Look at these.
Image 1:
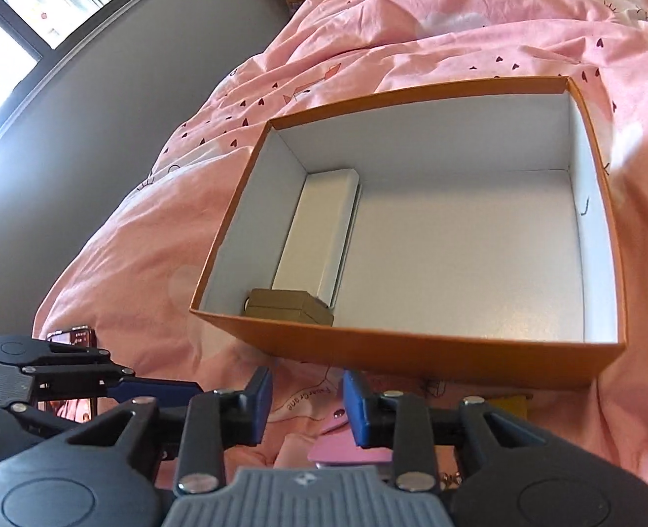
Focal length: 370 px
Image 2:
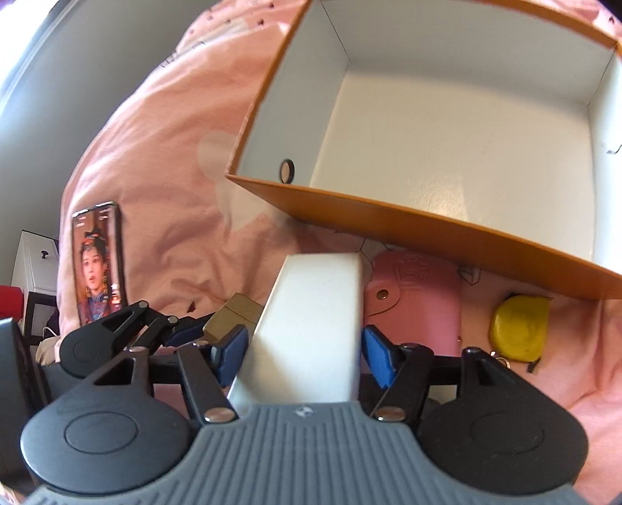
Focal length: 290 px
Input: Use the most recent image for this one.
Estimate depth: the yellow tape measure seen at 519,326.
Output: 18.4cm
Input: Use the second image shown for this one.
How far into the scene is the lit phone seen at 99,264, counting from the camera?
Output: 23.3cm
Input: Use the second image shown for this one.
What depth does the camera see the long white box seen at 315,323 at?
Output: 13.5cm
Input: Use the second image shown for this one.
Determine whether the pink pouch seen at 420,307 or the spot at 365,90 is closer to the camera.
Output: the pink pouch seen at 420,307
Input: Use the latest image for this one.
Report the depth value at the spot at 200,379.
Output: 7.1cm
